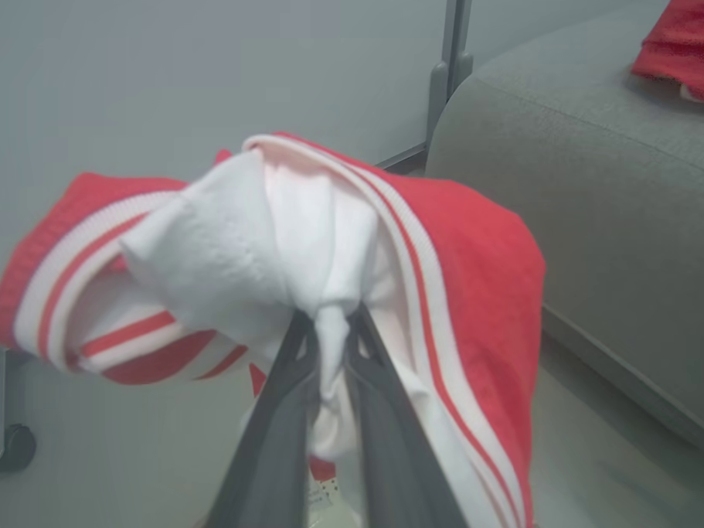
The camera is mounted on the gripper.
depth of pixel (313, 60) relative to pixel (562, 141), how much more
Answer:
about 20.2 cm
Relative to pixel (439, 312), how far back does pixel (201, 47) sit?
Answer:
about 38.3 cm
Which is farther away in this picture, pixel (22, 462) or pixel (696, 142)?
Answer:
pixel (22, 462)
